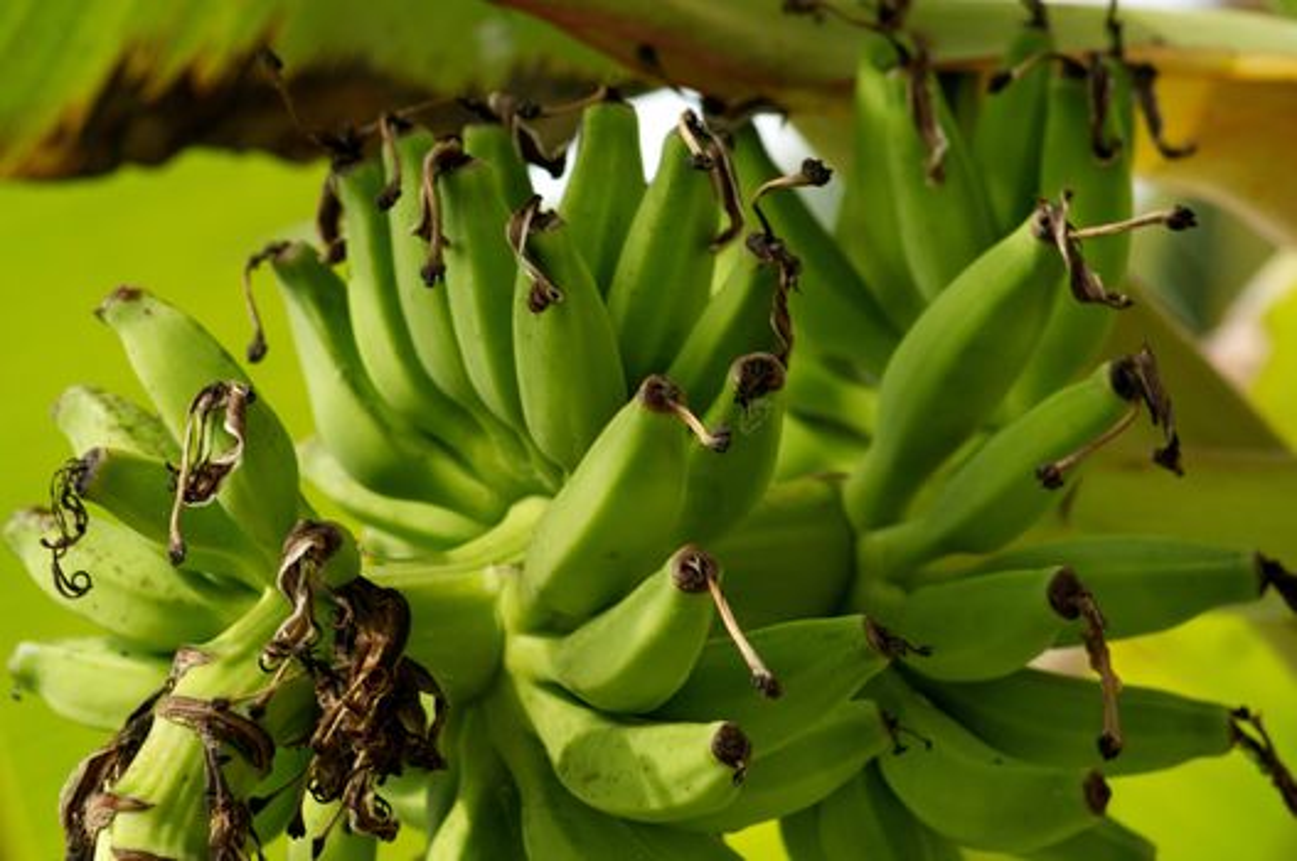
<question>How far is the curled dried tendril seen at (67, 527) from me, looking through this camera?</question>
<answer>135.2 centimetres</answer>
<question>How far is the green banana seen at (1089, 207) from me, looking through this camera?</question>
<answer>144.4 centimetres</answer>
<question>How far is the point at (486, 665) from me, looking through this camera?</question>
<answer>128.5 centimetres</answer>
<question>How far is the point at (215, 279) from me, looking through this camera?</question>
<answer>176.2 centimetres</answer>
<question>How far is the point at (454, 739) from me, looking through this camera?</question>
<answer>129.7 centimetres</answer>
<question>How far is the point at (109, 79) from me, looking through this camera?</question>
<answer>160.8 centimetres</answer>
